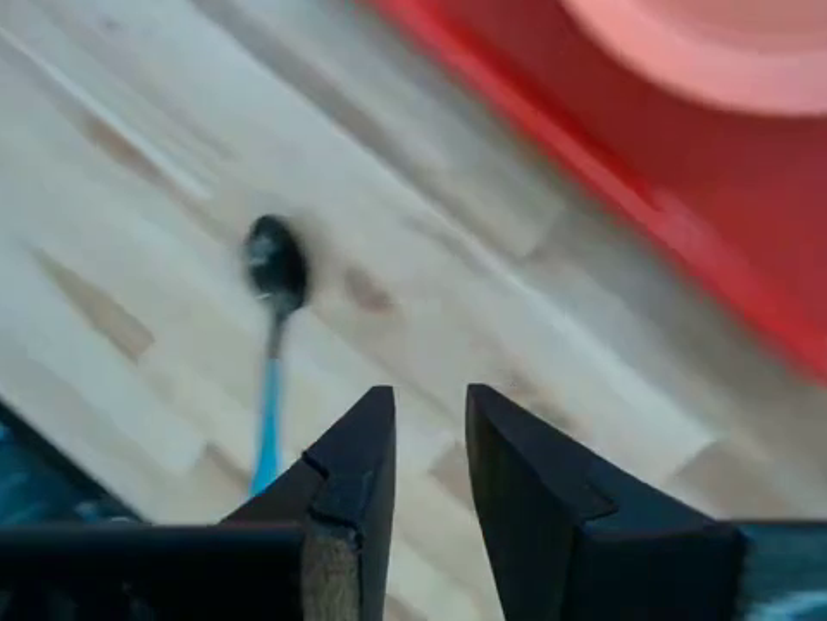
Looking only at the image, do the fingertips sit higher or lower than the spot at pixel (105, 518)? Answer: higher
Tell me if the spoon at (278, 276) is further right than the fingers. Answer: nope
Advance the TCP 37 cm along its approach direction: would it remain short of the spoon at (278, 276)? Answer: nope
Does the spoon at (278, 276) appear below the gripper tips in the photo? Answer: nope
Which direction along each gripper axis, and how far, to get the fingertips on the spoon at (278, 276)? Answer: 7.1 cm to the left, 3.9 cm down, 21.4 cm forward
